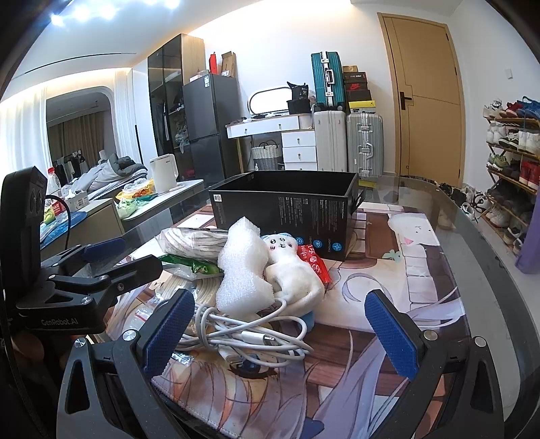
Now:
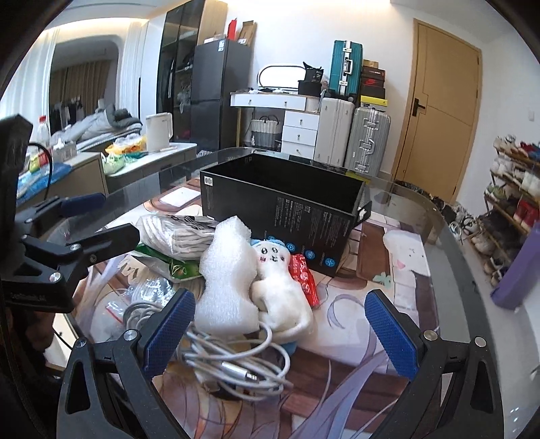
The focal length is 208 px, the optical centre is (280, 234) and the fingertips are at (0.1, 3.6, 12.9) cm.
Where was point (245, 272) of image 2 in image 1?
[257, 257]
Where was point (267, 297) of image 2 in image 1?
[279, 275]
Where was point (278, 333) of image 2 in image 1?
[292, 305]
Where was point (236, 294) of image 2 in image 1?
[250, 272]
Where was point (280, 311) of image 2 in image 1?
[292, 285]
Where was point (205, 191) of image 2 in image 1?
[216, 208]
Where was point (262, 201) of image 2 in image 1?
[269, 211]
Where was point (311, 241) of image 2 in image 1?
[315, 230]
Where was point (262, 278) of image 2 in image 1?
[273, 263]
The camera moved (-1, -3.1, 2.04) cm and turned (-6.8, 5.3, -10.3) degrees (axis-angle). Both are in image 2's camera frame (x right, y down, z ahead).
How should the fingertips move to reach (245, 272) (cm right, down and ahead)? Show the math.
In image 1: (257, 257)
Lens distortion: small
Without the rotation = (257, 257) rotated by (6.8, -5.3, 10.3) degrees = (236, 226)
Shift in y = 226 - 272 = -46 px
Pixels from centre = 226 - 234 = -8 px
Depth = (focal length × move down - pixels from centre × move ahead) / shift = (208 × (-3.1) - (-8) × 2.04) / (-46) = (-644.8 - (-16.32)) / (-46) = -628.48 / (-46) = 13.7 cm
Right of the camera = (x - centre x) × depth / focal length = (245 - 280) × 13.7 / 208 = -2.3 cm
Down from the camera = (y - centre y) × depth / focal length = (272 - 234) × 13.7 / 208 = 2.5 cm
Offset = (right, down, depth) - fingertips = (-2.3, 2.5, 13.7) - (0.1, 3.6, 12.9) = (-2.4, -1.1, 0.8) cm
Would closing now pinch that exact spot? maybe
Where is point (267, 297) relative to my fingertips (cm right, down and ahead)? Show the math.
In image 1: (279, 275)
Lens distortion: small
Without the rotation = (279, 275) rotated by (6.8, -5.3, 10.3) degrees = (255, 248)
Shift in y = 248 - 297 = -49 px
Pixels from centre = 248 - 234 = 14 px
Depth = (focal length × move down - pixels from centre × move ahead) / shift = (208 × (-3.1) - 14 × 2.04) / (-49) = (-644.8 - 28.56) / (-49) = -673.36 / (-49) = 13.7 cm
Right of the camera = (x - centre x) × depth / focal length = (267 - 280) × 13.7 / 208 = -0.9 cm
Down from the camera = (y - centre y) × depth / focal length = (297 - 234) × 13.7 / 208 = 4.1 cm
Offset = (right, down, depth) - fingertips = (-0.9, 4.1, 13.7) - (0.1, 3.6, 12.9) = (-1.0, 0.5, 0.8) cm
Would closing now pinch that exact spot? maybe
